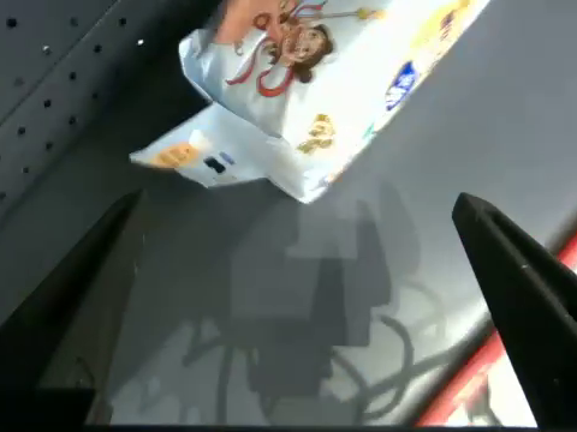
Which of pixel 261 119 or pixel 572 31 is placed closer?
pixel 261 119

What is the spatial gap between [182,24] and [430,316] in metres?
0.27

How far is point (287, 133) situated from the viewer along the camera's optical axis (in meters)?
0.16

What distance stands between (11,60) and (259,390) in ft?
0.80

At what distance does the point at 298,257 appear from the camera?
0.808 ft

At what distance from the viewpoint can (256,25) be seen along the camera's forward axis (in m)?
0.17

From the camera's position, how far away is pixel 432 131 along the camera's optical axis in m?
0.25

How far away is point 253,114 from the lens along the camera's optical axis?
6.26 inches

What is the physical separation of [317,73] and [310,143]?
0.095ft

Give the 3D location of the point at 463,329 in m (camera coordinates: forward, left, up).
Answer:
(0.220, -0.097, -0.063)

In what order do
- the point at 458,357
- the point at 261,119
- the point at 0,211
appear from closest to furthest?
the point at 261,119 → the point at 458,357 → the point at 0,211

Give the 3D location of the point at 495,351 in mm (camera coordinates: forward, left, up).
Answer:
(213, -111, -73)

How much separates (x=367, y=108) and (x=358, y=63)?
2.7 centimetres

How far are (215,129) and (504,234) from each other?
122 mm

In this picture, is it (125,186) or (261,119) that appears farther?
(125,186)

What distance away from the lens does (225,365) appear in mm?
240

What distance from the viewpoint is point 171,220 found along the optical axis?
27.0 cm

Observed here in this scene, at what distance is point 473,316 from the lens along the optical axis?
0.22 m

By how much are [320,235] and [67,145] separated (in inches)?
7.77

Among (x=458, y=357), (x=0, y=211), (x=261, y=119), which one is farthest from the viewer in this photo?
(x=0, y=211)

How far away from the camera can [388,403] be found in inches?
8.52

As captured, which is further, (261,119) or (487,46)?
(487,46)

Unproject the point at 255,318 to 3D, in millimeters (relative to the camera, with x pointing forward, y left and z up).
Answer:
(243, 21, -64)
